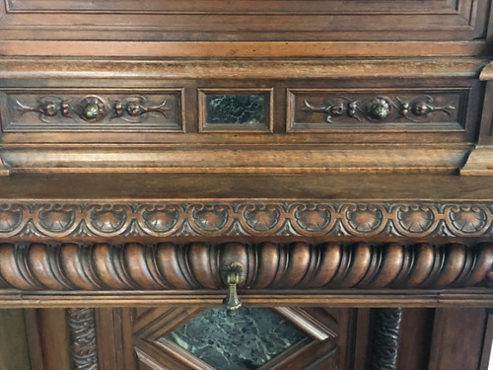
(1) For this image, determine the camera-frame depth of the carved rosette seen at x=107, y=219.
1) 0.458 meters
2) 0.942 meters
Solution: 2) 0.942 meters
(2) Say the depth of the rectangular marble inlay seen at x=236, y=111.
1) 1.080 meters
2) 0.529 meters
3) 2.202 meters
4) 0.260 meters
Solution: 1) 1.080 meters
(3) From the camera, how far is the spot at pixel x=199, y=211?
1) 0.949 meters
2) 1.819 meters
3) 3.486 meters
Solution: 1) 0.949 meters
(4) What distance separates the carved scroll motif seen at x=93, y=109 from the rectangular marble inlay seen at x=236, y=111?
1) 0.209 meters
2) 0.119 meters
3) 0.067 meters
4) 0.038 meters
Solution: 1) 0.209 meters
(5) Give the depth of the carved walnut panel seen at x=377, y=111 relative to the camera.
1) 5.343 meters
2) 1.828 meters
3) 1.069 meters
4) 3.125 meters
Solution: 3) 1.069 meters
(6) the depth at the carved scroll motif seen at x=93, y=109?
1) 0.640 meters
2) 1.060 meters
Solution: 2) 1.060 meters
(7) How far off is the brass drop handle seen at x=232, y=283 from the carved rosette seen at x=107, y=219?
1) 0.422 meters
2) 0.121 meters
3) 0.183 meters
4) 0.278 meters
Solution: 3) 0.183 meters
